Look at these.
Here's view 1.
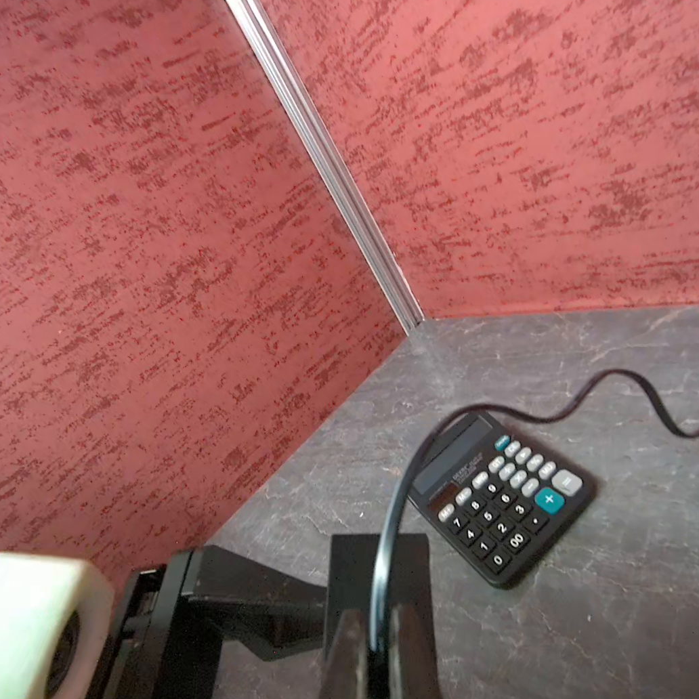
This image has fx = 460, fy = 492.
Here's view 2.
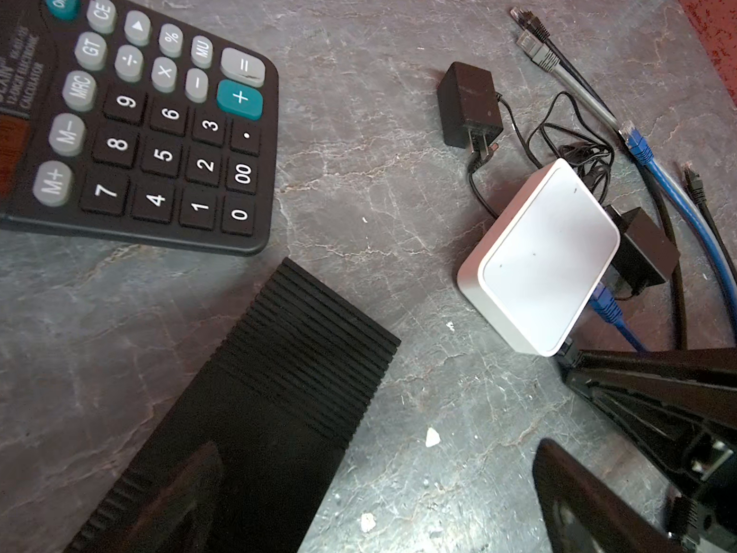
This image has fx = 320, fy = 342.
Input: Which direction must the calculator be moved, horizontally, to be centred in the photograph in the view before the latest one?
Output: left
